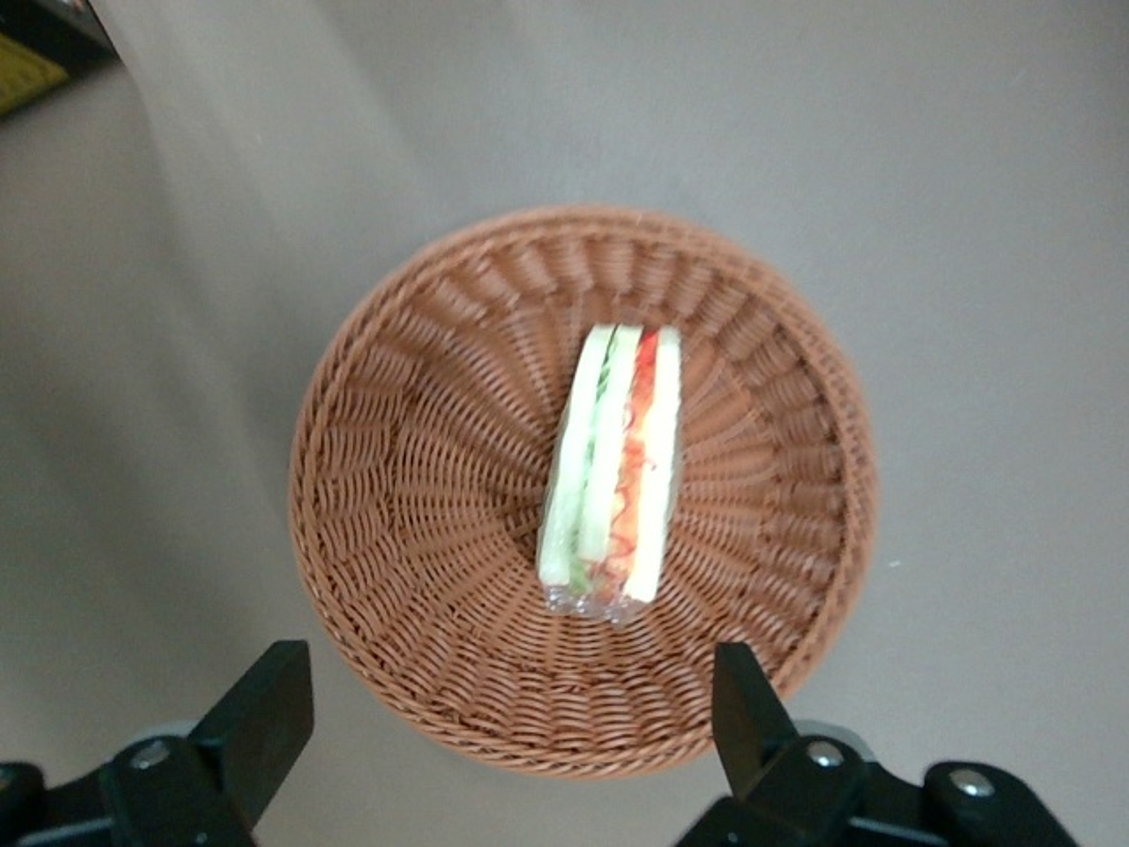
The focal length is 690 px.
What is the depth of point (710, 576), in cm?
39.1
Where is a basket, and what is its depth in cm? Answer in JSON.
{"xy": [390, 477], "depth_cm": 38.4}
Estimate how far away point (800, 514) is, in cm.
37.4
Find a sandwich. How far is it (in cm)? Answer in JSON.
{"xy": [614, 466], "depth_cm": 30.0}
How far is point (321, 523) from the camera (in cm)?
34.9
